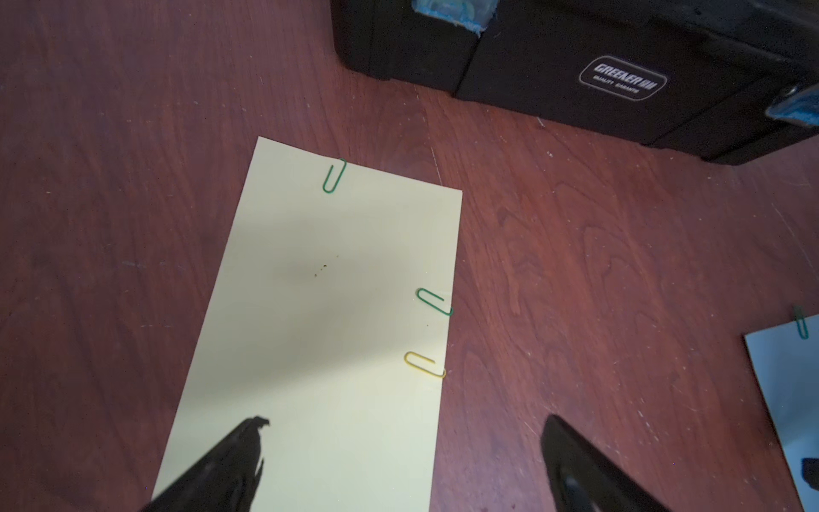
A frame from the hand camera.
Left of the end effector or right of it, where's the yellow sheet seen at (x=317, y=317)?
left
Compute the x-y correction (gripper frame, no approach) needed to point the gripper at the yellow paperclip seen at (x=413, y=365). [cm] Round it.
right by 1 centimetre, down by 5 centimetres
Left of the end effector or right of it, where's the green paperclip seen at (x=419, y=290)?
right
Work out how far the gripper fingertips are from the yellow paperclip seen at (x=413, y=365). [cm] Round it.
9 centimetres
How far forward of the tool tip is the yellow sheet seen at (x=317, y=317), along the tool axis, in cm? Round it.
9 centimetres
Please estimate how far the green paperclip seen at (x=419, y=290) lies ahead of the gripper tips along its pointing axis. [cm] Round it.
11 centimetres
